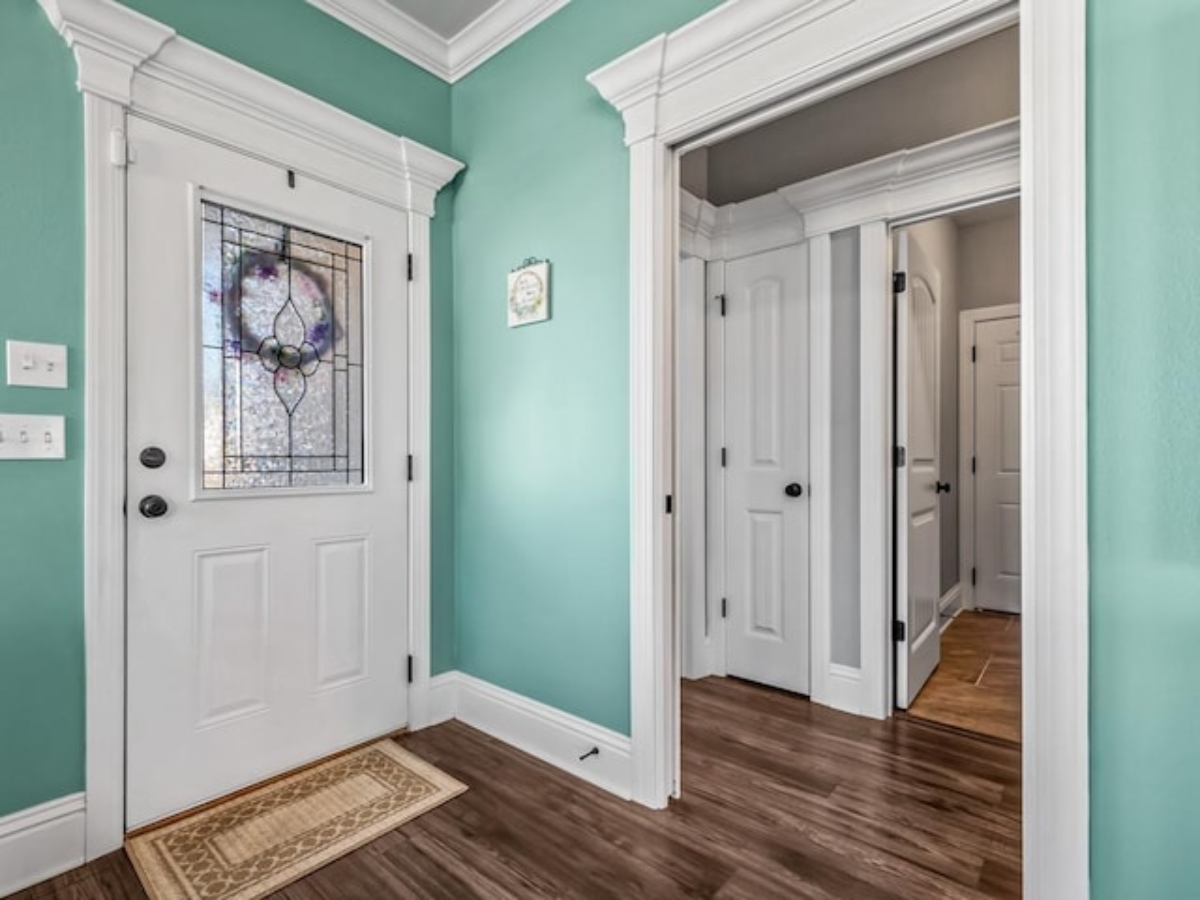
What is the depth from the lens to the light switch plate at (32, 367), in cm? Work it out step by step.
Edges: (6, 364), (68, 364)
True size across the line of sight: about 16.4 cm
Apparent size = 68 - 6 = 62 px
Focal length: about 620 px
Distance from the camera = focal length * true size / apparent size = 620 * 16.4 / 62 = 164.0 cm
